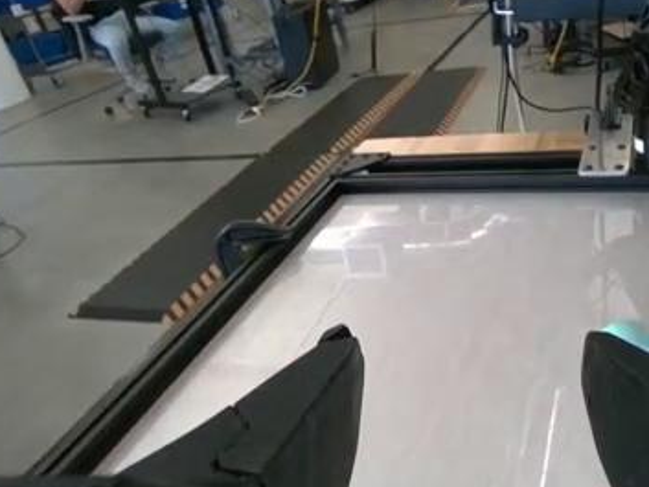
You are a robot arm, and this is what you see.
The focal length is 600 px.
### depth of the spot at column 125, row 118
4.5 m.

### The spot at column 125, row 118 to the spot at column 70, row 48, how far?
1.0 m.

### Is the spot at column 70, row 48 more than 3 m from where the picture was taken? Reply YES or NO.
YES.

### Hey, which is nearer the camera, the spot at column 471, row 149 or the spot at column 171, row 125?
The spot at column 471, row 149.

